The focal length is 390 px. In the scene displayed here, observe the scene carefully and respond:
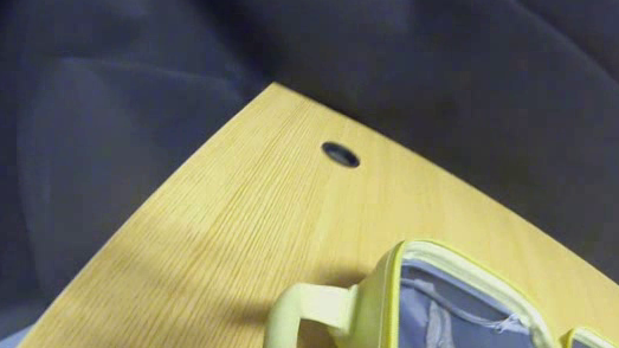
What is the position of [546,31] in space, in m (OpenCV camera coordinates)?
(0.348, -0.250, 0.442)

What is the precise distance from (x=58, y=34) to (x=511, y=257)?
79.1cm

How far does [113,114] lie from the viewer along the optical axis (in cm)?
56.0

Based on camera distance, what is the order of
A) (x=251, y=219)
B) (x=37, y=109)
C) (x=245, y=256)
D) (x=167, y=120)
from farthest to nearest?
(x=167, y=120)
(x=37, y=109)
(x=251, y=219)
(x=245, y=256)

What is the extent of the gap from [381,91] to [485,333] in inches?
17.32

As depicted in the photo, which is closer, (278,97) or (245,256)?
(245,256)

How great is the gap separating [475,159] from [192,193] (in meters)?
0.49

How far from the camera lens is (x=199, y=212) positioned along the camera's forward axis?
0.31m

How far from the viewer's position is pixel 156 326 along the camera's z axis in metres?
0.20

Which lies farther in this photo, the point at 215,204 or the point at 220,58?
the point at 220,58

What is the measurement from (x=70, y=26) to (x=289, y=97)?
376 mm

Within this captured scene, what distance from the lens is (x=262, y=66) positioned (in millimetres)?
609

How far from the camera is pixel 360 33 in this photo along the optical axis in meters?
0.53

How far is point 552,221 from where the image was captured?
63.8 centimetres

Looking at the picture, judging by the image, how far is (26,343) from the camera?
142mm

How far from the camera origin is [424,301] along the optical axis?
26.2 centimetres

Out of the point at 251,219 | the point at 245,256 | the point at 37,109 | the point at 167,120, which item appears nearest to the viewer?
the point at 245,256

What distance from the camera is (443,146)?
0.62 metres

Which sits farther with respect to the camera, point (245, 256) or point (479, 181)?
point (479, 181)

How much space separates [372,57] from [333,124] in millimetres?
136

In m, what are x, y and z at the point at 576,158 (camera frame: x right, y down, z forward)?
(0.469, -0.049, 0.546)

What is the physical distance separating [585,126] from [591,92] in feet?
0.22

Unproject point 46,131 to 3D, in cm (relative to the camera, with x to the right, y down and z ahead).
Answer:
(-42.6, -9.4, 51.3)
